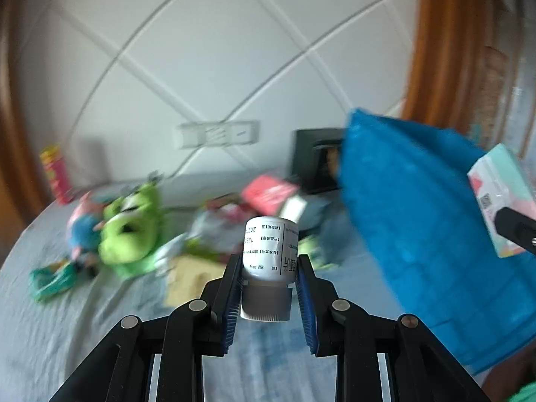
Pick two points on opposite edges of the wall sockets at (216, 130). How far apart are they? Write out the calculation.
Actual size ≈ 8.5 cm
Opposite edges: (216, 121), (217, 147)
Apparent size = √((217 − 216)² + (147 − 121)²) = 26 px
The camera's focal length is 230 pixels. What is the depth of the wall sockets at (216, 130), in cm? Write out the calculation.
Distance from the camera = focal length × actual size ÷ apparent size = 230 × 8.5 ÷ 26 = 75.2 cm
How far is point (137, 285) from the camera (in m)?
0.396
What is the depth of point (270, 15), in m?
0.533
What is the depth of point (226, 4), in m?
0.482
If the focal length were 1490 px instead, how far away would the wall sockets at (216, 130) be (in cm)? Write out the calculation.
Distance from the camera = focal length × actual size ÷ apparent size = 1490 × 8.5 ÷ 26 = 487.1 cm
